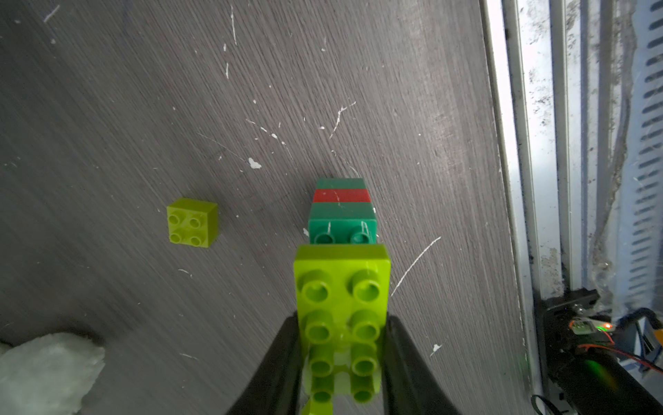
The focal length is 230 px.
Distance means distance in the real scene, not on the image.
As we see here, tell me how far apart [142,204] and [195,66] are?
0.12m

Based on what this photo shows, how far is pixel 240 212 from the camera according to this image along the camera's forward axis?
207 mm

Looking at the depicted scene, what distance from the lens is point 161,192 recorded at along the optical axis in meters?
0.20

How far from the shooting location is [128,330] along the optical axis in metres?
0.26

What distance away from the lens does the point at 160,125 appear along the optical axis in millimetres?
180

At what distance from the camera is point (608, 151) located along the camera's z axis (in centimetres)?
18.8

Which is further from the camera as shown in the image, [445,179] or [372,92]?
[445,179]

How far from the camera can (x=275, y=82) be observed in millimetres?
171

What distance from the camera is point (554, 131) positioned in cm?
18.4

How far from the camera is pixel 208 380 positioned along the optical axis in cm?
28.7

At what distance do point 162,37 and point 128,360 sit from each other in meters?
0.33

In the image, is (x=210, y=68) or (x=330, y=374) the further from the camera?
(x=210, y=68)

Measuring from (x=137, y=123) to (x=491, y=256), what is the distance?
328mm

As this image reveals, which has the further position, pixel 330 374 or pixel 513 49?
pixel 513 49

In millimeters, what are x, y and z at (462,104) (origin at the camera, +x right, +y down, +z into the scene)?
(96, -68, 178)

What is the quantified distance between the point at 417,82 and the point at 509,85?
7.0cm

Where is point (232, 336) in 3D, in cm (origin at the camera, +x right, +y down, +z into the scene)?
(-11.8, 14.4, 26.1)

